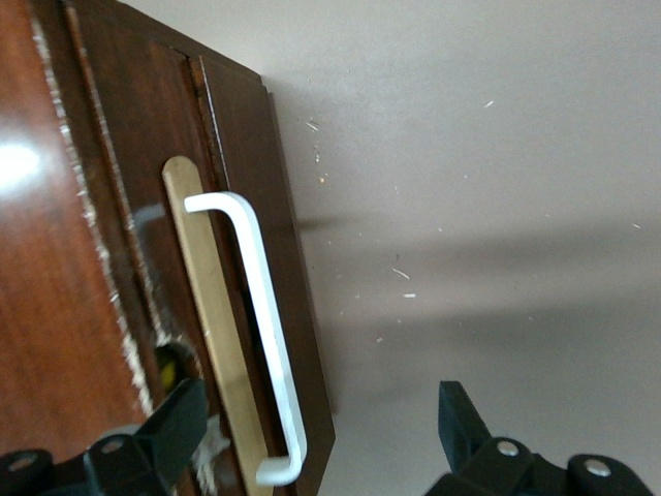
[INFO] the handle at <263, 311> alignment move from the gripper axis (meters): left by 0.025, up by 0.029
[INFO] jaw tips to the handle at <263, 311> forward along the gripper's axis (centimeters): 4.0
